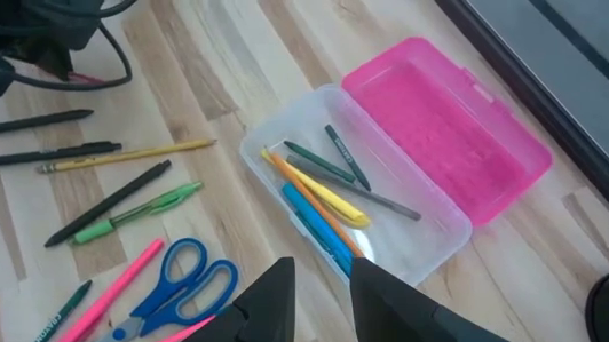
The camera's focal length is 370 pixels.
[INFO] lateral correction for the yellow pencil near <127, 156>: left
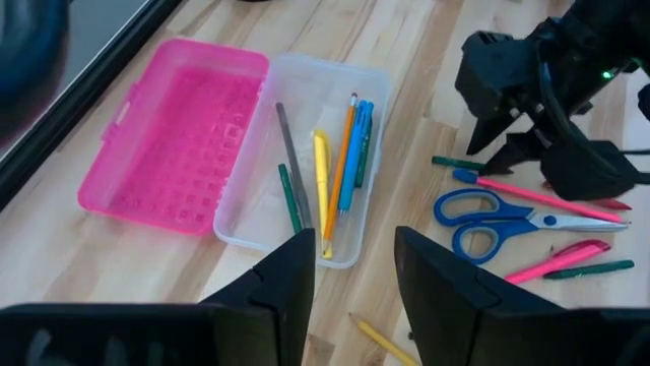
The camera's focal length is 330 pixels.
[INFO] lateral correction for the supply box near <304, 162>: left
